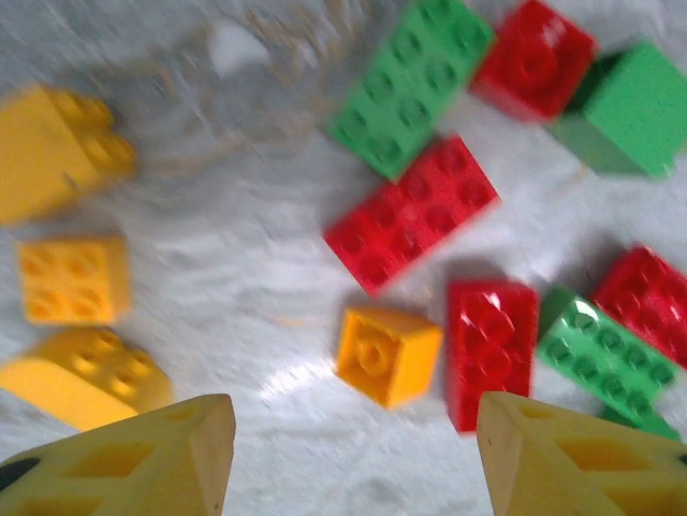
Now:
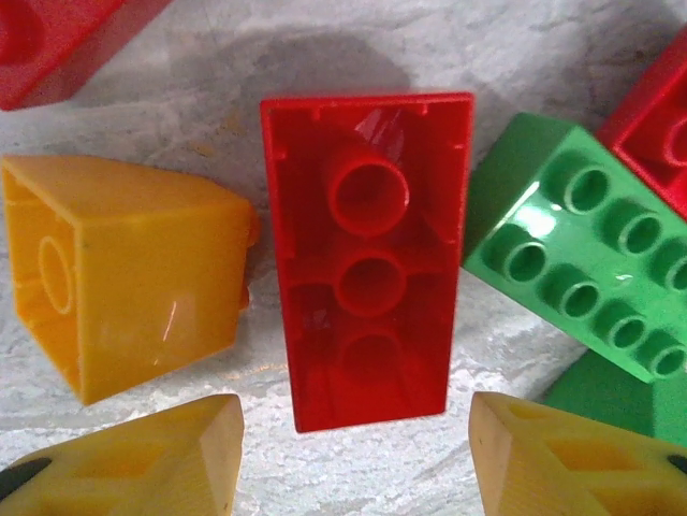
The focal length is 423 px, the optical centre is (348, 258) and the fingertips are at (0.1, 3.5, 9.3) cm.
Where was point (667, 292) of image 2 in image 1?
[634, 372]
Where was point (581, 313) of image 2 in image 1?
[592, 380]
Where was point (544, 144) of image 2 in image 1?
[566, 302]
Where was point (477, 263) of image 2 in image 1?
[542, 355]
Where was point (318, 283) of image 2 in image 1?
[473, 364]
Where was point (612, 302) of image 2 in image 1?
[607, 376]
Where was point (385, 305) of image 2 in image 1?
[504, 374]
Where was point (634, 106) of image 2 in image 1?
[605, 287]
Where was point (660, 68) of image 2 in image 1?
[616, 271]
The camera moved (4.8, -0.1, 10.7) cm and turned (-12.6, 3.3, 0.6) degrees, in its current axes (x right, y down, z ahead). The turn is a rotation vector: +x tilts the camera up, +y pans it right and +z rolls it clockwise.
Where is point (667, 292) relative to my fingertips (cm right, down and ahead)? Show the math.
Same point in image 1: (634, 372)
Lens distortion: too large to triangulate
Estimated depth: about 8.8 cm
Right of the camera = (x - centre x) * depth / focal length = (667 - 348) * 8.8 / 423 = 6.6 cm
Down from the camera = (y - centre y) * depth / focal length = (292 - 258) * 8.8 / 423 = 0.7 cm
From the fingertips = (right, down, depth) - fingertips = (6.6, 0.7, 8.8) - (0.1, 3.5, 9.3) = (6.5, -2.8, -0.5) cm
Would the fingertips close on that exact spot? no
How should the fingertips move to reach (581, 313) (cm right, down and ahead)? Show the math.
Same point in image 1: (592, 380)
Lens distortion: small
Without the rotation = (592, 380) rotated by (12.6, -3.3, -0.6) degrees = (553, 279)
Shift in y = 279 - 313 = -34 px
Pixels from centre = 279 - 258 = 21 px
Depth = (focal length * move down - pixels from centre * move ahead) / shift = (423 * (-0.1) - 21 * 10.7) / (-34) = (-42.3 - 224.7) / (-34) = -267 / (-34) = 7.9 cm
Right of the camera = (x - centre x) * depth / focal length = (581 - 348) * 7.9 / 423 = 4.4 cm
Down from the camera = (y - centre y) * depth / focal length = (313 - 258) * 7.9 / 423 = 1.0 cm
From the fingertips = (right, down, depth) - fingertips = (4.4, 1.0, 7.9) - (0.1, 3.5, 9.3) = (4.3, -2.5, -1.4) cm
Would the fingertips close on that exact spot? no
